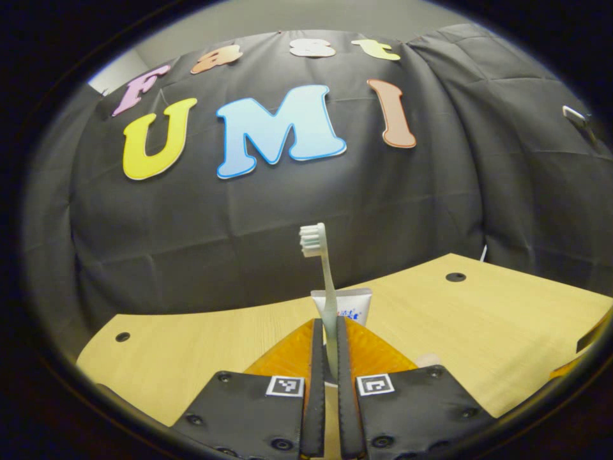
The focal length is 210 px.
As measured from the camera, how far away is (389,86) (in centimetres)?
63.7

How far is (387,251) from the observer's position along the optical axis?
662 millimetres

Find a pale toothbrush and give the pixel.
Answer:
(326, 282)

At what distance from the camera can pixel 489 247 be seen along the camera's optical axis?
26.15 inches

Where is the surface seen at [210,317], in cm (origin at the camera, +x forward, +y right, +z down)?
(49.6, -28.5, 28.0)

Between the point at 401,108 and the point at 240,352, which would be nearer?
the point at 240,352

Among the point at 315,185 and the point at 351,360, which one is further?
the point at 315,185

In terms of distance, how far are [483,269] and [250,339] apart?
71.0 centimetres

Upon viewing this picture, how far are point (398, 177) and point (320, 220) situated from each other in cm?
34.3

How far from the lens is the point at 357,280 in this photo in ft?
2.126

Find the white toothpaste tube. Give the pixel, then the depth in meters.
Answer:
(353,308), 0.159 meters

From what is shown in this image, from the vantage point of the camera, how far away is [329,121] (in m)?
0.624

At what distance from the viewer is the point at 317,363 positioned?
7.9 cm

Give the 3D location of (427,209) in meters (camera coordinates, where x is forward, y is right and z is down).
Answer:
(0.685, 0.462, -0.092)

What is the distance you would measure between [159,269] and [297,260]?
48.7 centimetres

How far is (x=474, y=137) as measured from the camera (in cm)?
60.5

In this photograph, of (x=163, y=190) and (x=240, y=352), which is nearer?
(x=240, y=352)

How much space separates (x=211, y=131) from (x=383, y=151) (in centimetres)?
61.7

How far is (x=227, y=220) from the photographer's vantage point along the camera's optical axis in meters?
0.600
